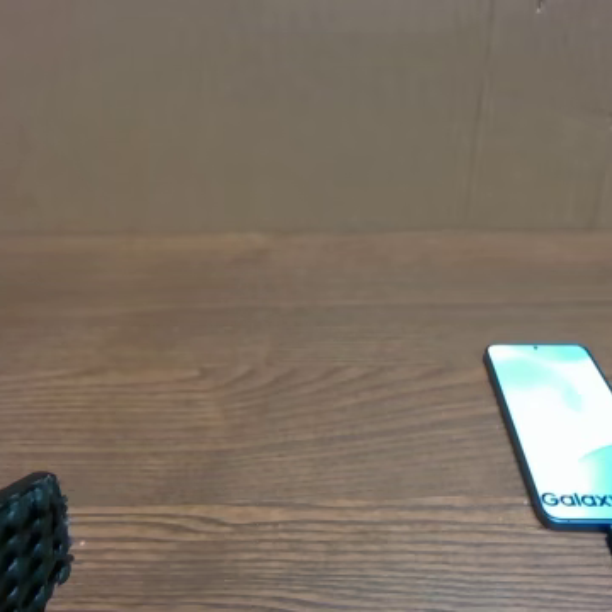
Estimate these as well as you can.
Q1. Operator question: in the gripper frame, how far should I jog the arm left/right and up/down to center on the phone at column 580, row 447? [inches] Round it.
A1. 6 right / 6 down

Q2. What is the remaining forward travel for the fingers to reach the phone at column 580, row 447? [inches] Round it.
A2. 7

